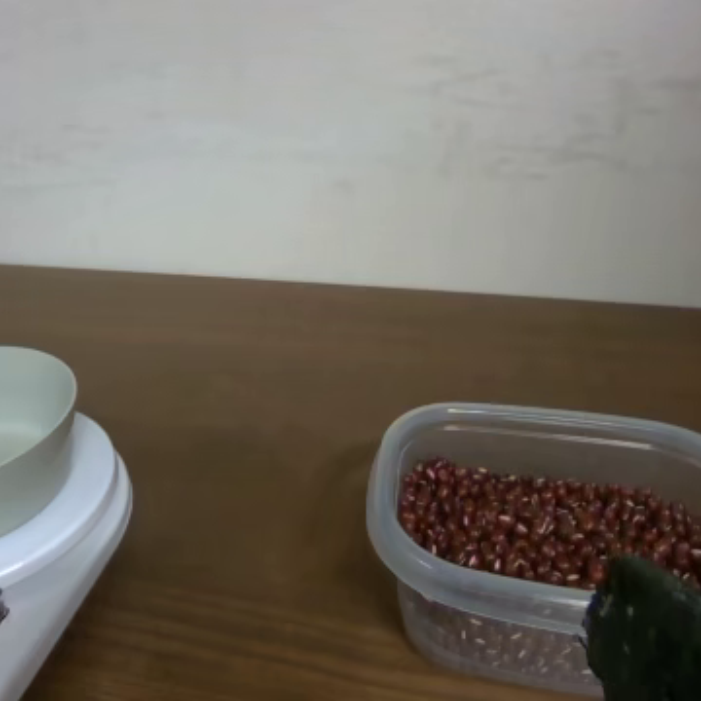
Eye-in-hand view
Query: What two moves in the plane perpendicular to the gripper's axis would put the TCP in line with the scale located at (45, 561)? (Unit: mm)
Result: Left by 113 millimetres; down by 131 millimetres
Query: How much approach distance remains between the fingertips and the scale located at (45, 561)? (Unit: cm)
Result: Roughly 14.3 centimetres
